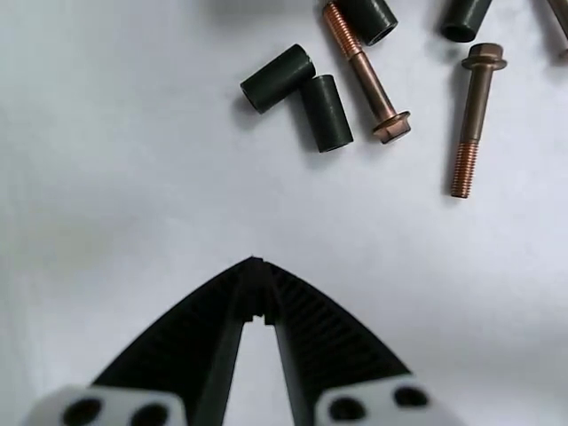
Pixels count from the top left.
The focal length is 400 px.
> For this image, is point <301, 334> less than 7 in away from the camera?
Yes
> how far away is the bolt near <365, 74> from the camera in this shot
Give it in inches.
7.8
> For the log: distance between point <280, 210> and the bolt near <365, 74>? Give it in inches.
3.1
> Measure how far point <17, 342> and point <127, 177> are from each other. Give it in inches.
4.0
> Estimate how far point <74, 57> lies from point <301, 334> in the physical scene. Give it in inches.
7.3
> How far apart, point to point, are point <140, 321> and point <46, 65>? Give it in inches.
5.4
